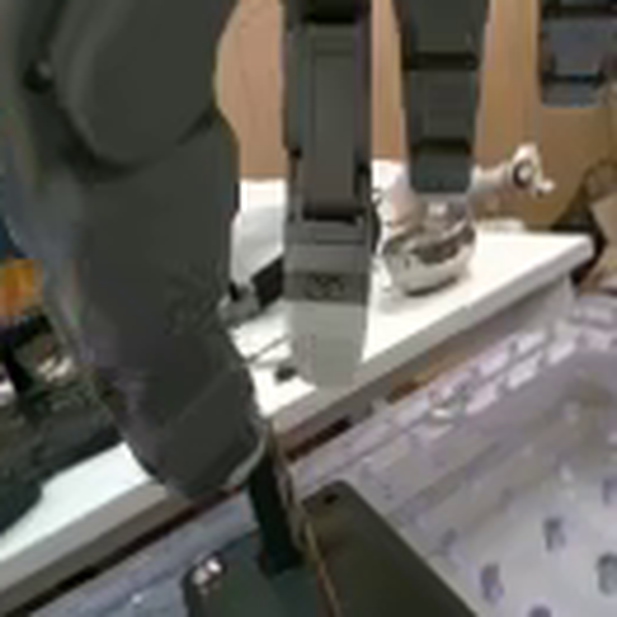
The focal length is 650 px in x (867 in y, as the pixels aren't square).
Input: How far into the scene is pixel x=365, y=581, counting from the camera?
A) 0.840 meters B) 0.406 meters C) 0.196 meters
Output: C)
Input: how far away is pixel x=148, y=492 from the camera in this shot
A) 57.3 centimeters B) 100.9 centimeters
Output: A)
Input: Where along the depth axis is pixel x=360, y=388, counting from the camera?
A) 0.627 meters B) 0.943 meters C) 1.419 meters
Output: A)
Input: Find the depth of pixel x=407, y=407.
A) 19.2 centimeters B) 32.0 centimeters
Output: B)
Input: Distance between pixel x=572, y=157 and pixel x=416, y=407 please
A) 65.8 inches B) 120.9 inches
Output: B)
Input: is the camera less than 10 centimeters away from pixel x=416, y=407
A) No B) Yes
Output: A)
